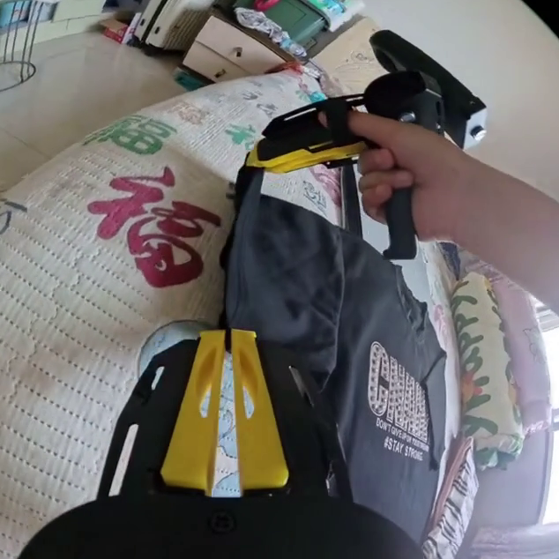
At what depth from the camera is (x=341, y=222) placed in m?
0.558

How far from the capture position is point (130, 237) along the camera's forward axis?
0.212 metres

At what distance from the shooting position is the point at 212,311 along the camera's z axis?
24.6cm

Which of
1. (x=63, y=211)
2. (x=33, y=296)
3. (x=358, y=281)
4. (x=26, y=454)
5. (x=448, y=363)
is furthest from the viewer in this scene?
(x=448, y=363)

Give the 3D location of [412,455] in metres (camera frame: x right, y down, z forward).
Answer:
(0.327, 0.371, 0.431)

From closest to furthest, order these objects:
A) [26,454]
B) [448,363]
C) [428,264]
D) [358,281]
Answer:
[26,454], [358,281], [448,363], [428,264]

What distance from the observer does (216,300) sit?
0.255 metres

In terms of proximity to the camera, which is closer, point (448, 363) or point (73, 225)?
point (73, 225)

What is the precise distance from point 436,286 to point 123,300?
4.744 feet

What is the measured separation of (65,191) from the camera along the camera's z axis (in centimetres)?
18.3

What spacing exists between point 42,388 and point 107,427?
0.193 ft

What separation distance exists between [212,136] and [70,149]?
239 mm

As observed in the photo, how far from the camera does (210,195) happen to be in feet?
1.036

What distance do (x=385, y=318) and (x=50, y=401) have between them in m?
0.557

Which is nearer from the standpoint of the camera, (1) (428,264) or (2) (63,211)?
(2) (63,211)

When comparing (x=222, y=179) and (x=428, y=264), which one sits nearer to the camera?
(x=222, y=179)

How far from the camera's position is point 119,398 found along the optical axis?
147 mm

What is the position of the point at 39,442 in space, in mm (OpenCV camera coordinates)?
(-165, 107, 89)

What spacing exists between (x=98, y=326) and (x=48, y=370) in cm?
5.5

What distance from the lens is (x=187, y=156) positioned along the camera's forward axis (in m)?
0.323

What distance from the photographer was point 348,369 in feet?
1.156

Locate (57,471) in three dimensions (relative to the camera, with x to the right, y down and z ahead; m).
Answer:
(-0.153, 0.130, 0.088)

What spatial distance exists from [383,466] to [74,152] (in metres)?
0.657
